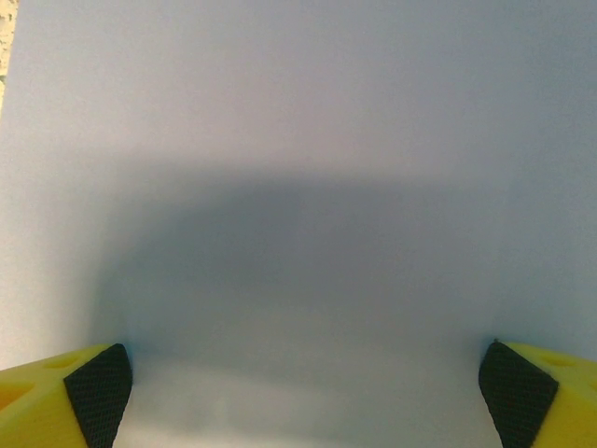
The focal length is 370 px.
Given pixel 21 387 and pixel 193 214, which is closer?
pixel 21 387

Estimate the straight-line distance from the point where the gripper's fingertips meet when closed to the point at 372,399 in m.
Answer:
0.020

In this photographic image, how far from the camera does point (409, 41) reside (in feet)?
0.298

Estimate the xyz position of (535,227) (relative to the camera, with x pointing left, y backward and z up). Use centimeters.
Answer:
(-6.0, -9.1, 0.0)

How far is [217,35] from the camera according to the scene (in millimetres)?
92

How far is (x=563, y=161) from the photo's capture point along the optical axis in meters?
0.091

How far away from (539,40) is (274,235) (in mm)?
82

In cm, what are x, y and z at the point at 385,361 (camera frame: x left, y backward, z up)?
(-2.2, -9.4, -3.4)

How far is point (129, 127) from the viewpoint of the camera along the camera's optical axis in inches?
3.69

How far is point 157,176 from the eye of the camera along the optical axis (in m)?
0.094

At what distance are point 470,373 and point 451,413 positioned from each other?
0.011 m

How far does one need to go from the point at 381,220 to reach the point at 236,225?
0.037m

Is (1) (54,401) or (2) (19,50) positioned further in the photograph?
(2) (19,50)

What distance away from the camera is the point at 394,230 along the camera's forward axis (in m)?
0.093

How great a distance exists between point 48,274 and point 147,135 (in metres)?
0.046

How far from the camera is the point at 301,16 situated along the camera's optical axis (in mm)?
91

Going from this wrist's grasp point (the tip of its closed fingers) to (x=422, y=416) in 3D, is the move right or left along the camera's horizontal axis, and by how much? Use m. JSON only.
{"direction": "right", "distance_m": 0.030}

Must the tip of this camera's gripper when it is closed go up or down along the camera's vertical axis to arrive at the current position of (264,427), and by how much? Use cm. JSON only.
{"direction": "down", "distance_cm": 1.8}

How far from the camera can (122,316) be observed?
0.096 meters

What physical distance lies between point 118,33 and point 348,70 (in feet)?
0.196

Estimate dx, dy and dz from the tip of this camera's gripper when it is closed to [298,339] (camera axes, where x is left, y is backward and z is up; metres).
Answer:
(0.002, -0.001, 0.006)

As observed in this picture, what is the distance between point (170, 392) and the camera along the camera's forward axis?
0.314ft

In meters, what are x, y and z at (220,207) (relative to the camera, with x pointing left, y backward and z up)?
(0.020, -0.094, 0.005)
